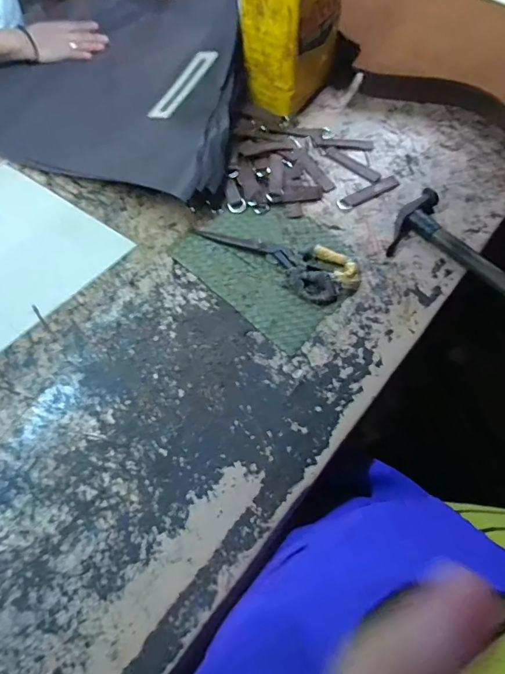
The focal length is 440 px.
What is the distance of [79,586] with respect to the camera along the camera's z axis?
0.447 metres

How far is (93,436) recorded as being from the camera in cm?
51.5

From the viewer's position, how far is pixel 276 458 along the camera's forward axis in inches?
19.68

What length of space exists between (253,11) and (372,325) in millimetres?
504

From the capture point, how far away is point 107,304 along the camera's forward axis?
0.599 meters

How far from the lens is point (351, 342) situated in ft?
1.855

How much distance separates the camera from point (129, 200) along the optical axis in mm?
691

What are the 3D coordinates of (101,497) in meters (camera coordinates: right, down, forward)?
(-0.166, 0.175, 0.486)

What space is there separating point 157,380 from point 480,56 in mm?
804

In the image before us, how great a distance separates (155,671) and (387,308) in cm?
47.5

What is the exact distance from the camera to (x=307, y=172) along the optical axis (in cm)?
70.6

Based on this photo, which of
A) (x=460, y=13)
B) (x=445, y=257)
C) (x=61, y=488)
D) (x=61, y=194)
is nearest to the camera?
(x=61, y=488)

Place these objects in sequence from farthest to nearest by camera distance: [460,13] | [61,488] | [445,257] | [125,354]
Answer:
[460,13] → [445,257] → [125,354] → [61,488]

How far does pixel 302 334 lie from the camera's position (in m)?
0.573

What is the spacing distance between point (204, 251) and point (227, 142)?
0.580 feet

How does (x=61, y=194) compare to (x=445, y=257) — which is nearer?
(x=445, y=257)

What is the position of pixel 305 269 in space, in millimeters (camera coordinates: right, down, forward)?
(72, -93, 606)

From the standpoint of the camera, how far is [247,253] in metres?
0.637

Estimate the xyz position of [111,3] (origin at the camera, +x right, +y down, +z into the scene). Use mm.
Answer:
(-302, -713, 946)

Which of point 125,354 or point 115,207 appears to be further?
point 115,207

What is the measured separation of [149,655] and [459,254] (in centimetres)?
60.3

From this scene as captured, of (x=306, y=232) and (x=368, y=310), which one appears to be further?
(x=306, y=232)

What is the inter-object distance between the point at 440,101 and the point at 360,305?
483 mm
